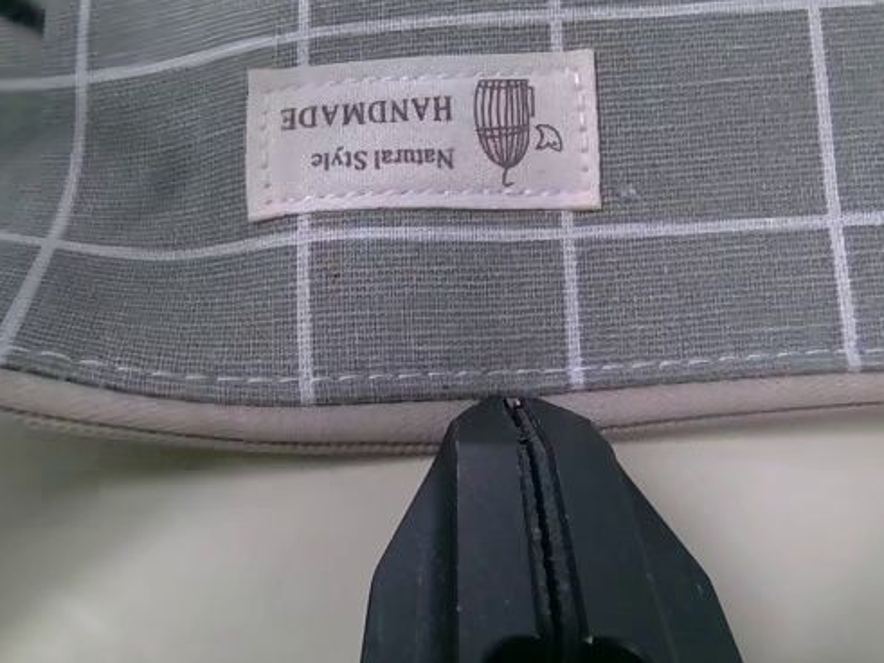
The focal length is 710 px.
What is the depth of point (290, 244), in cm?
10.1
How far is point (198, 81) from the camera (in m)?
0.11
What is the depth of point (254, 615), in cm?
9.9
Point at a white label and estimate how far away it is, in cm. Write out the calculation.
Position in the image: (422, 134)
Edges: (245, 141), (598, 129)
Span in the image = √((598 - 245)² + (141 - 129)²) = 353 px
True span ≈ 5.2 cm
Distance = focal length × true span / span in the image = 710 × 5.2 / 353 = 10.5 cm
